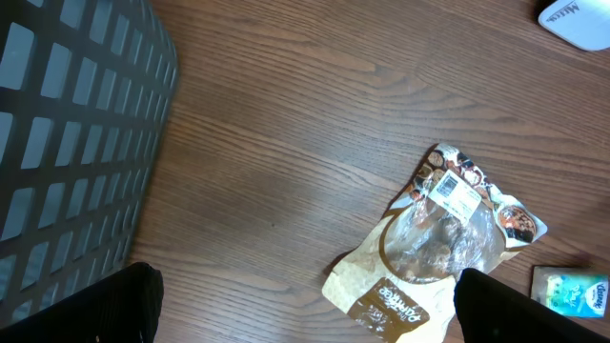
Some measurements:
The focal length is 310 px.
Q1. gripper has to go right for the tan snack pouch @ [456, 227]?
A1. yes

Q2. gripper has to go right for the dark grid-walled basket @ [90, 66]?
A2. no

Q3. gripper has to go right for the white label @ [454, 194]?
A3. yes

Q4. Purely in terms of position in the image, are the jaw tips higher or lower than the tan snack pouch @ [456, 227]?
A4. lower

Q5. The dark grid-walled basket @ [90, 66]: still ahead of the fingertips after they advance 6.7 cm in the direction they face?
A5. yes

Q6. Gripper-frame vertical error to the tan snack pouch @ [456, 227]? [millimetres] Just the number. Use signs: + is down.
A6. 134

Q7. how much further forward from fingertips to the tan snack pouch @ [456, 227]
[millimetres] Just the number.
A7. 212

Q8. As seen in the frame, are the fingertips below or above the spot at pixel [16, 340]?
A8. above

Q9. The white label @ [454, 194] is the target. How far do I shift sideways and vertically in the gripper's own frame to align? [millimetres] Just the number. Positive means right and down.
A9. 167, 104

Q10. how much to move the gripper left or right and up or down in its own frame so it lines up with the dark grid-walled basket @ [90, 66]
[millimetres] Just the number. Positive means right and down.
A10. -126, -49

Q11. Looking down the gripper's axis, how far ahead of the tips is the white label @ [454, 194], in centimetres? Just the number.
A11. 23.1

